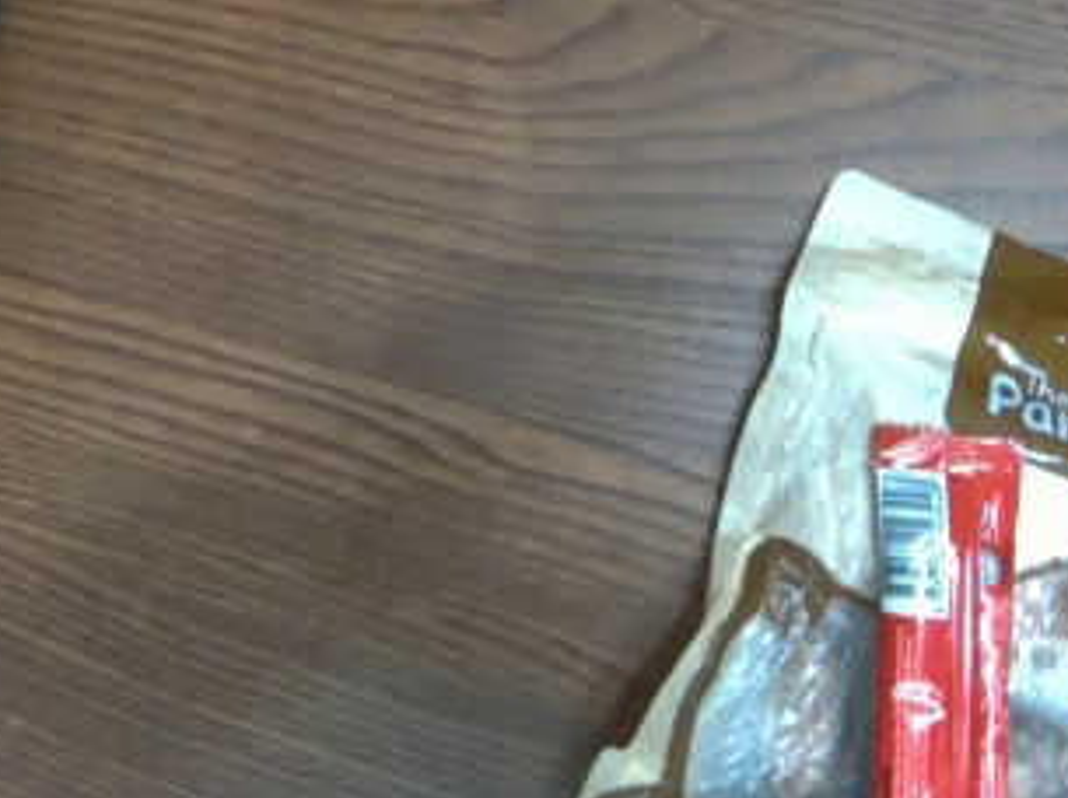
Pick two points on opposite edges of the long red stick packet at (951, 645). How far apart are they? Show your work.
Actual size ≈ 2.9 cm
Opposite edges: (882, 645), (1011, 646)
Apparent size = √((1011 - 882)² + (646 - 645)²) = 129 px
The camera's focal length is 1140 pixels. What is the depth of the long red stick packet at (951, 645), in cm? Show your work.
Distance = focal length × actual size / apparent size = 1140 × 2.9 / 129 = 25.6 cm
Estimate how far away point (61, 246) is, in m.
0.340
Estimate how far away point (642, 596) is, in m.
0.299
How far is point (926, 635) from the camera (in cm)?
25.5
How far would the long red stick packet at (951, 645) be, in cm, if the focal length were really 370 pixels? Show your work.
Distance = focal length × actual size / apparent size = 370 × 2.9 / 129 = 8.3 cm
